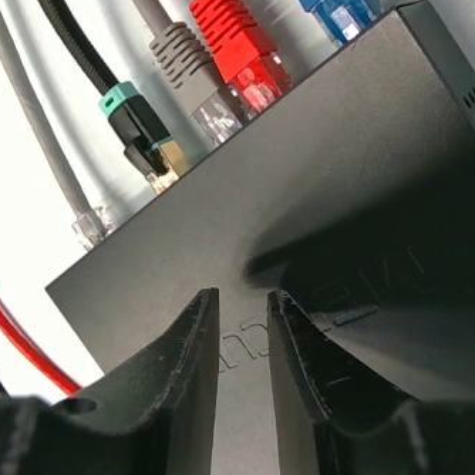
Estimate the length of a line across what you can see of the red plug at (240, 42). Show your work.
Physical size ~ 1.4 cm
Opposite edges: (216, 62), (260, 28)
Size in pixels = sqrt((260 - 216)**2 + (62 - 28)**2) = 56 px
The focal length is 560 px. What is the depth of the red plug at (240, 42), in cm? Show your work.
Distance from the camera = focal length * physical size / size in pixels = 560 * 1.4 / 56 = 14.0 cm
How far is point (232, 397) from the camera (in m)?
0.18
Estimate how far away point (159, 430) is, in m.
0.06
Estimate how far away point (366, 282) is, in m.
0.14
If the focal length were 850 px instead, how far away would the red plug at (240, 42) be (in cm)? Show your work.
Distance from the camera = focal length * physical size / size in pixels = 850 * 1.4 / 56 = 21.2 cm
